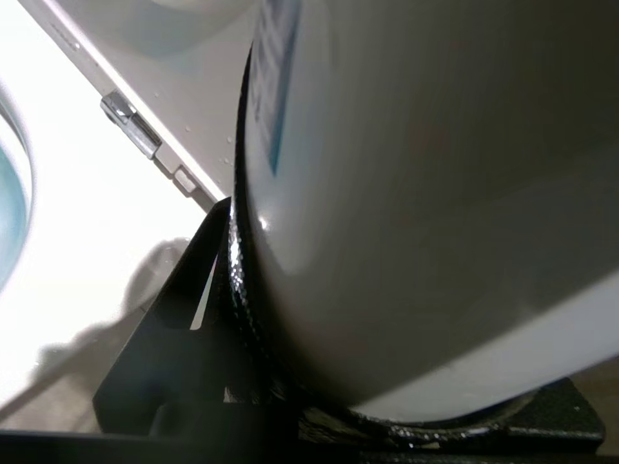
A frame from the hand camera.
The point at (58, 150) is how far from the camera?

0.306 meters

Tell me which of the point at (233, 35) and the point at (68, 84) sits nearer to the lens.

the point at (233, 35)

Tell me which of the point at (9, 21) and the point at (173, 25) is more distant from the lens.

the point at (9, 21)

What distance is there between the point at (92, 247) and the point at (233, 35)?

0.192 meters

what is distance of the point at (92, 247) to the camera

0.307 meters

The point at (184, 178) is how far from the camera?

0.333 meters

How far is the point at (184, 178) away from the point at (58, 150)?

0.096 meters

